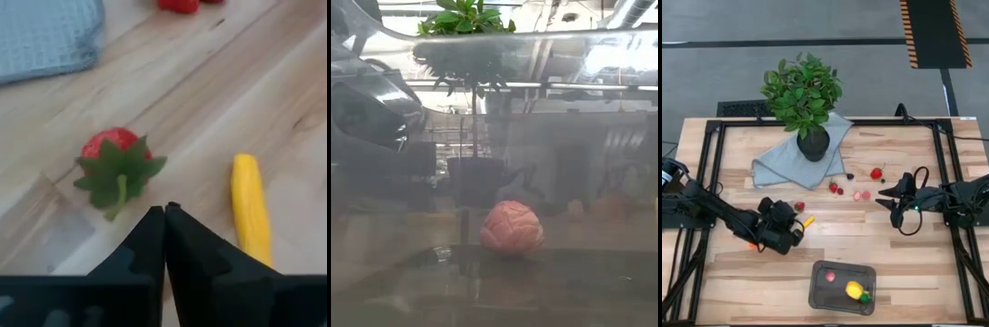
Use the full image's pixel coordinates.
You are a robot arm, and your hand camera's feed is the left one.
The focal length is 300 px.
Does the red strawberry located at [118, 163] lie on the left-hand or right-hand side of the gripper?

left

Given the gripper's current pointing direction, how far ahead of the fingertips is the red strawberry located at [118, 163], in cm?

about 1.6 cm

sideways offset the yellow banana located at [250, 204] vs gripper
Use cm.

right: 4.2 cm

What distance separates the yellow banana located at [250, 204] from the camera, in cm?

about 13.3 cm

